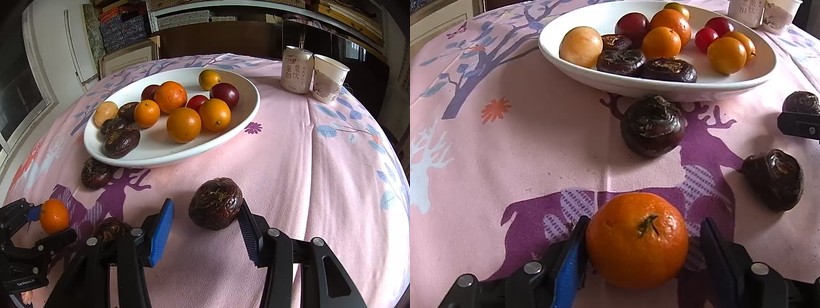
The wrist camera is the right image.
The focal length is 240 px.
The orange at (637, 240) is approximately 1.8 in in width.
